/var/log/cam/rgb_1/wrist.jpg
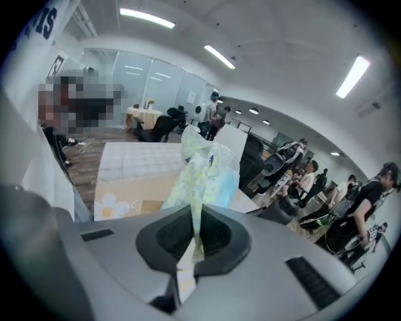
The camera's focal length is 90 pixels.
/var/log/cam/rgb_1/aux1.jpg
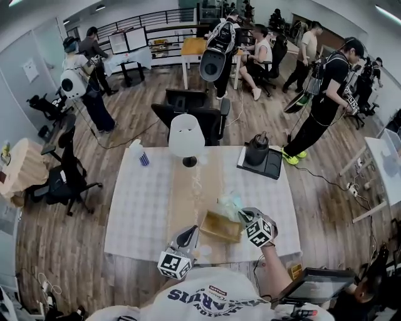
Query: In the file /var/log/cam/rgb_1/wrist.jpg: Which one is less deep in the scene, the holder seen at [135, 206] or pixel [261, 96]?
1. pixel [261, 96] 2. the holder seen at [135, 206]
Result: 2
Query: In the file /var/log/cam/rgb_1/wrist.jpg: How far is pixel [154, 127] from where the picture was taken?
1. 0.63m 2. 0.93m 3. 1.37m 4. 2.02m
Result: 3
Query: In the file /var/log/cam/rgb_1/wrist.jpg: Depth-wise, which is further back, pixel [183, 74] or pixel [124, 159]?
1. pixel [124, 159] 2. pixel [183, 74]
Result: 2
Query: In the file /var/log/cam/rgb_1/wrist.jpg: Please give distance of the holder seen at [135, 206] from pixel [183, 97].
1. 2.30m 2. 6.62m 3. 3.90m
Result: 3
